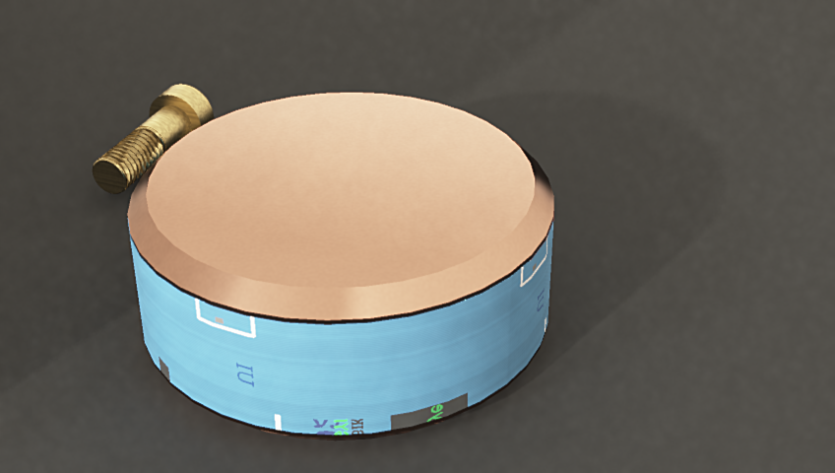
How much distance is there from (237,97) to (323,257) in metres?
0.144

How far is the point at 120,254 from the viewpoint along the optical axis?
31.2 centimetres

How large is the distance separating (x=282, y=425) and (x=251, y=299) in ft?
0.088

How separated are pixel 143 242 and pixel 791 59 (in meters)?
0.222

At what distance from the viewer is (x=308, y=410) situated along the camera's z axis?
24.8 cm

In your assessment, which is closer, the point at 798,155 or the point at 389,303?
the point at 389,303

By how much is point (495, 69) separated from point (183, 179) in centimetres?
14.6

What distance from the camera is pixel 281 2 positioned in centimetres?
43.7

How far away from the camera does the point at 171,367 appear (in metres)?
0.261

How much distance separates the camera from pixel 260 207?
0.857 feet

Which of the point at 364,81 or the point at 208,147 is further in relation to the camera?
the point at 364,81

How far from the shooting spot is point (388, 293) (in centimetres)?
23.9

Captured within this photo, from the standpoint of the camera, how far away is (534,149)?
35.3 centimetres

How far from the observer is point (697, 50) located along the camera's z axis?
404 millimetres

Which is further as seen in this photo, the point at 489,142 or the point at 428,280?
the point at 489,142

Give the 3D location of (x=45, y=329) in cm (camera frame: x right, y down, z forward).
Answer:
(-7.9, 2.0, 28.7)

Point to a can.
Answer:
[343,264]

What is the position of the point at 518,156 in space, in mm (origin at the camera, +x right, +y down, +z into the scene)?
(21, -16, 278)
